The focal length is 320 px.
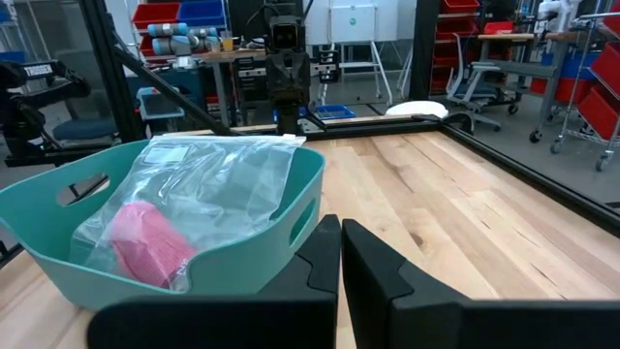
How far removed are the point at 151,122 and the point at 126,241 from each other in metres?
2.542

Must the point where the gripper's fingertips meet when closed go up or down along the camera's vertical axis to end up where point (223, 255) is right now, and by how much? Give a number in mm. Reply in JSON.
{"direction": "down", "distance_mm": 31}

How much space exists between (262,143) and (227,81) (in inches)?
100.94

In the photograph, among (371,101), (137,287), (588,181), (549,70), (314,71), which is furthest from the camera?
(371,101)

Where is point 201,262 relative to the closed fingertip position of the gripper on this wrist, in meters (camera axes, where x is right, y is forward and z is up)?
(-0.079, 0.084, -0.035)

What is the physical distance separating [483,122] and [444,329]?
404.0cm

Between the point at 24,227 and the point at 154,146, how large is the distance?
148 mm

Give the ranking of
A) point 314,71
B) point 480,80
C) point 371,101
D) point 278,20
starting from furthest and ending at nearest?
1. point 371,101
2. point 480,80
3. point 314,71
4. point 278,20

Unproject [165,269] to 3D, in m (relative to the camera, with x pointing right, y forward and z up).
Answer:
(-0.114, 0.243, -0.073)

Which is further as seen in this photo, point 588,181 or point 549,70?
point 549,70

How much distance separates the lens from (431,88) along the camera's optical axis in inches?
162.69

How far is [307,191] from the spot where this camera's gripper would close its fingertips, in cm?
14.7

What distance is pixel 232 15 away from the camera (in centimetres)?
331.6

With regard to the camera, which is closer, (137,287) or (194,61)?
(137,287)

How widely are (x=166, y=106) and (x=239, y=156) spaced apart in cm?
235.6

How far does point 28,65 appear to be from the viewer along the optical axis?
67.4 centimetres

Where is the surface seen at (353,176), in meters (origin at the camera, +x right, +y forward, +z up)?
(0.071, 0.546, -0.002)

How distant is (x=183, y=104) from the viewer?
688 millimetres

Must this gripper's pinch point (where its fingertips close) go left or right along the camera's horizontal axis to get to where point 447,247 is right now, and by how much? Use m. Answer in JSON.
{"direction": "right", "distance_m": 0.144}

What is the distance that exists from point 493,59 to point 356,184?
4006 mm

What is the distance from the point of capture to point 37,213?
29.9cm

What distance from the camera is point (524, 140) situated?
3042 millimetres

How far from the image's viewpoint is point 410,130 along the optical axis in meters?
0.756

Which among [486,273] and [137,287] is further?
[486,273]

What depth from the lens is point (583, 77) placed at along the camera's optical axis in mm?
2559

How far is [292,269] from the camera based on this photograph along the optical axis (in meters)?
0.068

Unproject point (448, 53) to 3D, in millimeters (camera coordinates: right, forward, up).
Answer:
(1753, 4019, 1569)
